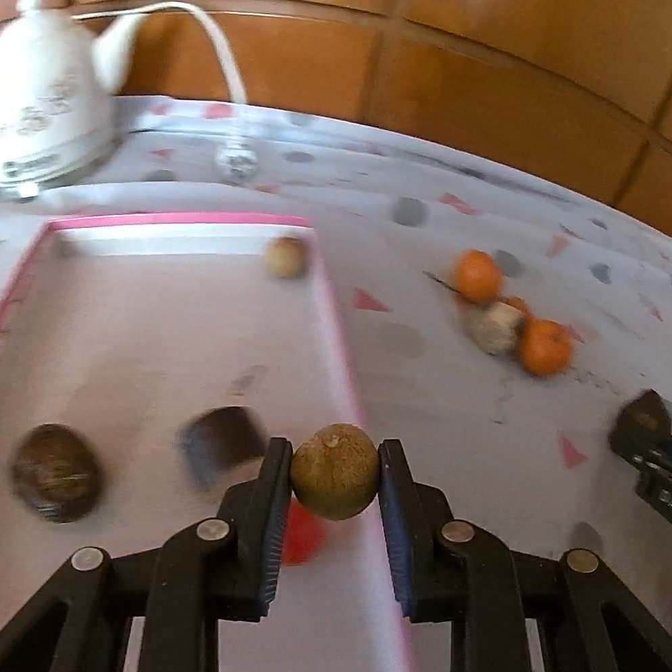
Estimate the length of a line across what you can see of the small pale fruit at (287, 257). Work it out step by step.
Physical size ≈ 2.7 cm
Endpoints: (287, 236), (287, 279)
Size in the image = 279 − 236 = 43 px
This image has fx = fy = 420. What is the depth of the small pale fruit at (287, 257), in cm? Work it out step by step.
Distance from the camera = focal length × physical size / size in the image = 420 × 2.7 / 43 = 26.4 cm
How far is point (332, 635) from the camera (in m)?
0.135
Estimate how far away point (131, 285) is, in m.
0.237
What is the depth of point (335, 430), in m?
0.113
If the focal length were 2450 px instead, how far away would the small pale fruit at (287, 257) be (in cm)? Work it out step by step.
Distance from the camera = focal length × physical size / size in the image = 2450 × 2.7 / 43 = 153.8 cm
